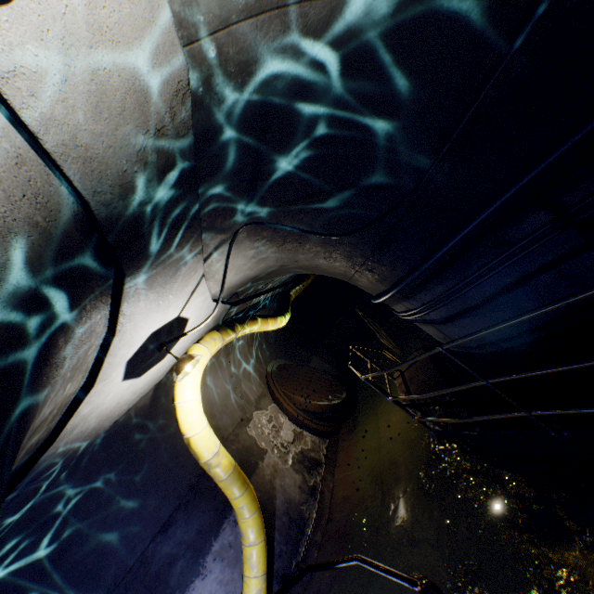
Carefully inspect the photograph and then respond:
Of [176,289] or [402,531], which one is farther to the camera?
[402,531]

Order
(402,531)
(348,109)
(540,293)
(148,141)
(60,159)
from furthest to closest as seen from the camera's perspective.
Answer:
(402,531)
(540,293)
(348,109)
(148,141)
(60,159)

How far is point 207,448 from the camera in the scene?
4.67 metres

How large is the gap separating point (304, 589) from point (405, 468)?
2829mm

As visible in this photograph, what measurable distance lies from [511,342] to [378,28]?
386 cm

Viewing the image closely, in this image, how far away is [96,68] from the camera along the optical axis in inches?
50.9

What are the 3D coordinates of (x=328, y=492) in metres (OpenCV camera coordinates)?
(0.74, 4.66, 7.09)

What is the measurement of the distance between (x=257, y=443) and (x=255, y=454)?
33 cm

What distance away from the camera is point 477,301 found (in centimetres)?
379

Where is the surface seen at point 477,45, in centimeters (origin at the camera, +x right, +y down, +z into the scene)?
(124, -172, 204)

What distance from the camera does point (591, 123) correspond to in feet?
6.68

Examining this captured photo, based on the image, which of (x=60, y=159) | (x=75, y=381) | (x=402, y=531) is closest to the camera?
(x=60, y=159)

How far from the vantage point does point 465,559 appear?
3.72 meters

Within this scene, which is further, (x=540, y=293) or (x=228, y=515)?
(x=228, y=515)

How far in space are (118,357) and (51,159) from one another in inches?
92.2

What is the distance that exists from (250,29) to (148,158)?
38.9 inches

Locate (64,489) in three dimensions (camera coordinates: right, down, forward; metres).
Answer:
(-3.37, 2.79, 4.31)

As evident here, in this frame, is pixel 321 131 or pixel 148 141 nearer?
pixel 148 141

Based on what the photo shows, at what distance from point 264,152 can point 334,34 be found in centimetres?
100

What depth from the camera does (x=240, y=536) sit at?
18.4ft

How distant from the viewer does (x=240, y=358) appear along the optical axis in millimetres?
8414

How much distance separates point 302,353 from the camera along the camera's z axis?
13.0 metres

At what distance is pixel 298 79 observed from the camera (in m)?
2.19
